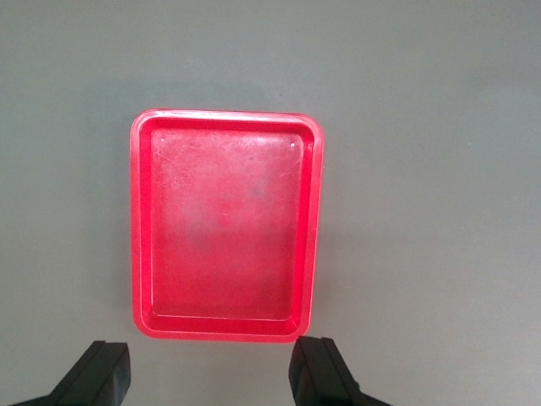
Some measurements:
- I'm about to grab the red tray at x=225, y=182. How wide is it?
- Roughly 10.3 in.
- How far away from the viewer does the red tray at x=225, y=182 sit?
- I'd say 21.4 in.
